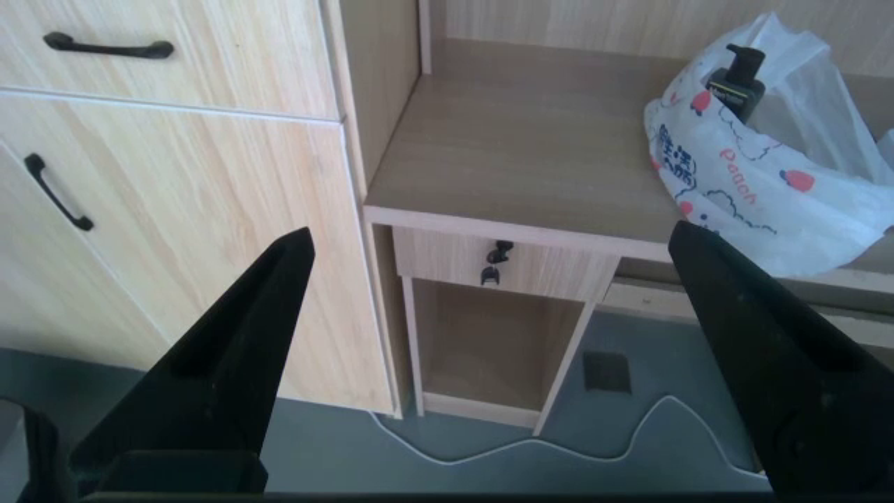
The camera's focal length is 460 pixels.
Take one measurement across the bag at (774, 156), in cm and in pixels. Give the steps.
True span ≈ 28.5 cm
Opposite edges: (697, 56), (854, 259)
Apparent span = sqrt((854 - 697)^2 + (259 - 56)^2) = 257 px
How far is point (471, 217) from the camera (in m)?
0.521
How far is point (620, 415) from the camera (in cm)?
104.3
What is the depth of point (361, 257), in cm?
59.8
